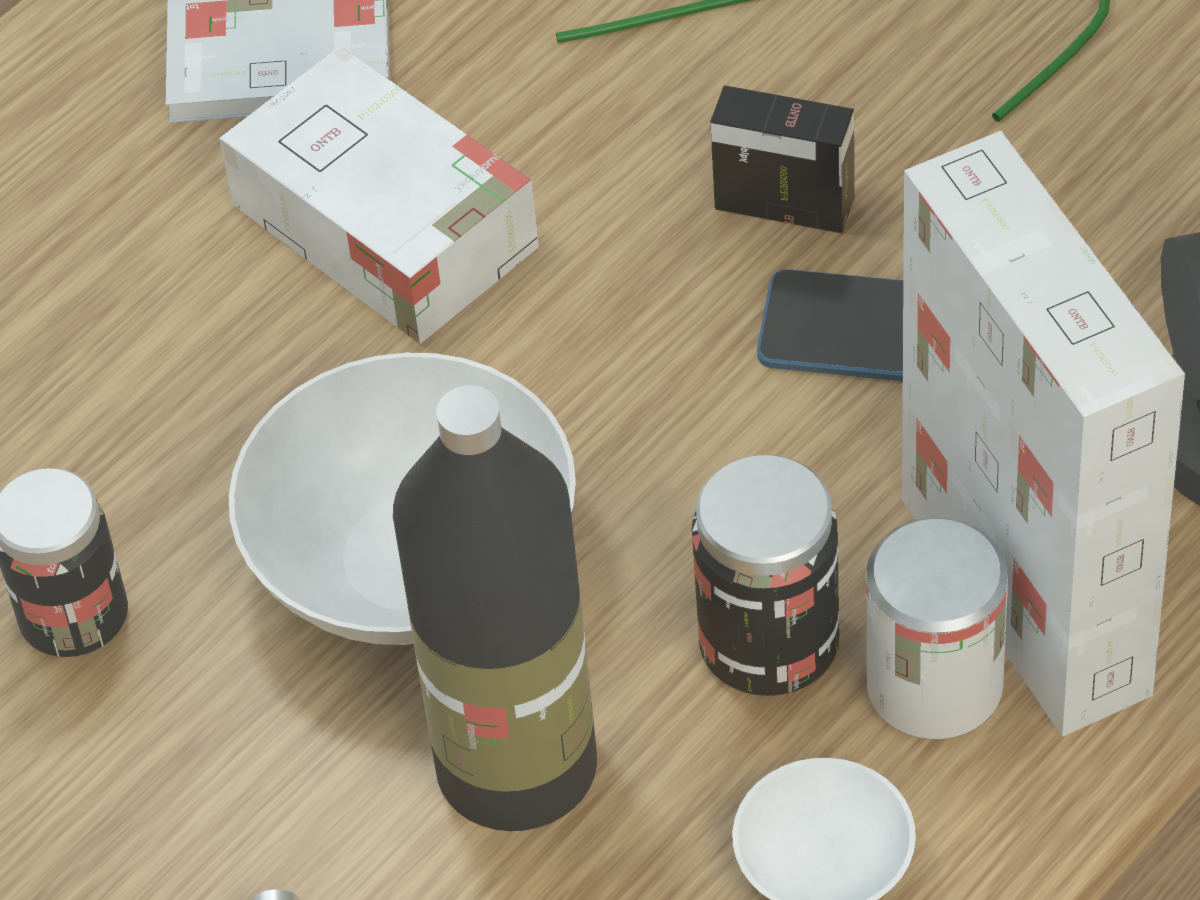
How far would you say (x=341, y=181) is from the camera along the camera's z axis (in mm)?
2285

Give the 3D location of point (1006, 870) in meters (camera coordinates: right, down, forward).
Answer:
(0.214, 0.221, 2.049)

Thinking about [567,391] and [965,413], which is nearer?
[965,413]

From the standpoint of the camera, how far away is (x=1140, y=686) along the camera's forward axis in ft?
6.87

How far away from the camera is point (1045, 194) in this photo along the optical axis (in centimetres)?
195.8

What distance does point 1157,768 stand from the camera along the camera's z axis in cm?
208.2

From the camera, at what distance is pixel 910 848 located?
6.673 ft

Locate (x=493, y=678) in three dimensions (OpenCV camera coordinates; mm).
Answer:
(-54, 115, 1965)

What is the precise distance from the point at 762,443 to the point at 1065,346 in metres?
0.36

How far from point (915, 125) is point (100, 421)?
0.53 meters

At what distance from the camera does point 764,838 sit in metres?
2.06

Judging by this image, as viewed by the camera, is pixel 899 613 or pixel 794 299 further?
pixel 794 299

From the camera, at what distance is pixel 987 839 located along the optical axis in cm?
206.1

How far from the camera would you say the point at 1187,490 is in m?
2.18

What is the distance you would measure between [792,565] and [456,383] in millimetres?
270

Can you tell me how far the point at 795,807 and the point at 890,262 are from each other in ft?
1.27
